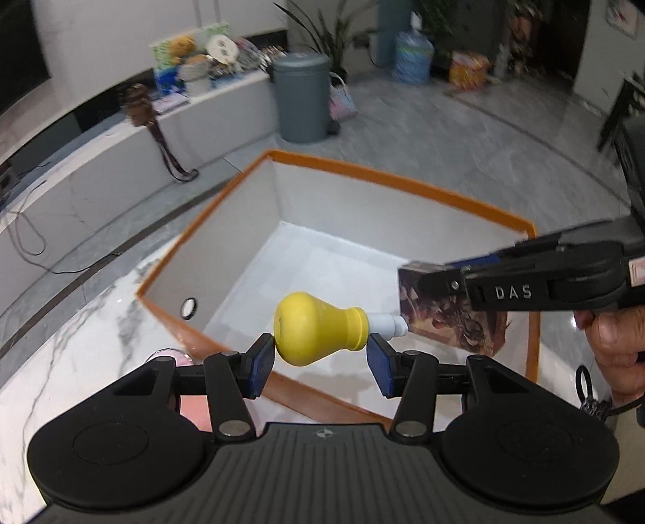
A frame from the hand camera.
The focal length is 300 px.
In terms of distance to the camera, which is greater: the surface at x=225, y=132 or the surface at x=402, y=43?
The surface at x=402, y=43.

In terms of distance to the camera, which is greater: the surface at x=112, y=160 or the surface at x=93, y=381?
The surface at x=112, y=160.

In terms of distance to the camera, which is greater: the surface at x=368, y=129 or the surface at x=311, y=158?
The surface at x=368, y=129.

